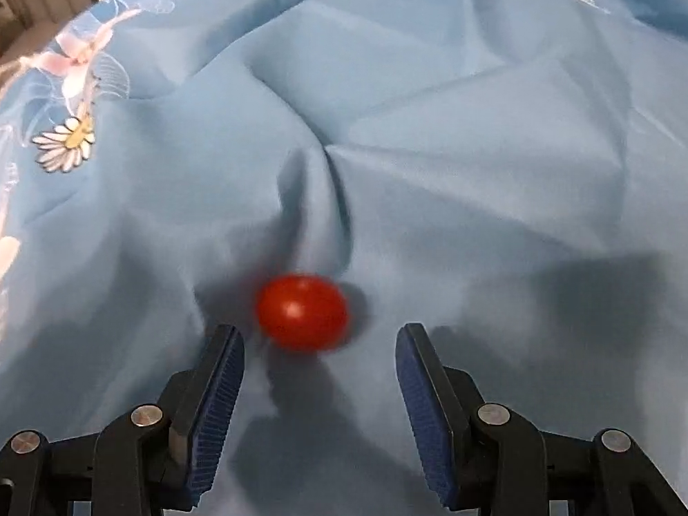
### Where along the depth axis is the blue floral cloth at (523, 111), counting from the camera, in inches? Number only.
6

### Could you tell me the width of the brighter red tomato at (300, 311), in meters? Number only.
0.03

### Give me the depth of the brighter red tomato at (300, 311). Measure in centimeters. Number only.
13

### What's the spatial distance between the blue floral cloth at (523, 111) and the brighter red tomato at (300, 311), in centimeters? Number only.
12

